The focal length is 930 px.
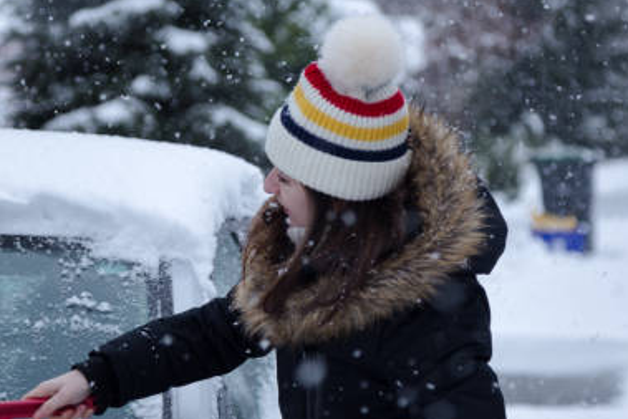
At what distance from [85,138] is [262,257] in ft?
3.99

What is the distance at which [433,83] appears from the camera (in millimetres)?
19453

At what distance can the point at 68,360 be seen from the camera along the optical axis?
2.10 meters

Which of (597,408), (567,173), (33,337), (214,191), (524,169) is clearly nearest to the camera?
(33,337)

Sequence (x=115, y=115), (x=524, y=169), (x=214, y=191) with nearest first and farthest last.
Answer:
(x=214, y=191) → (x=115, y=115) → (x=524, y=169)

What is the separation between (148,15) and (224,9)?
2.27ft

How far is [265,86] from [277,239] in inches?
278

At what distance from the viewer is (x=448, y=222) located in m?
1.62

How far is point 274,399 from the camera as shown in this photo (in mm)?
2651

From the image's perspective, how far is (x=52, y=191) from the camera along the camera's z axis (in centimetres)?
233

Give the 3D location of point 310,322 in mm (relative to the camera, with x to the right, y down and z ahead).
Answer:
(-6, 195, 1615)

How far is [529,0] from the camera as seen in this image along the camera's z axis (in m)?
19.1

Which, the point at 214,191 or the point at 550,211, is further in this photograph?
the point at 550,211

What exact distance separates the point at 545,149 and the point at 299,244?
1735cm

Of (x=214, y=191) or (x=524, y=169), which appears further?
(x=524, y=169)

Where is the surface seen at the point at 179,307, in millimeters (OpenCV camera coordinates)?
(-320, 233, 2214)

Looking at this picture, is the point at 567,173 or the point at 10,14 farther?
the point at 567,173

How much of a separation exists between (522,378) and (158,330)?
185 inches

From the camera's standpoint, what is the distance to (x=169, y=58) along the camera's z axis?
327 inches

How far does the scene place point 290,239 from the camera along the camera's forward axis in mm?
1801

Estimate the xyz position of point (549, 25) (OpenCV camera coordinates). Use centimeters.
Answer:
(476, -372, 1897)

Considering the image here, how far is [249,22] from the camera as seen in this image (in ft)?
29.5

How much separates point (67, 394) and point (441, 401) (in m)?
0.73
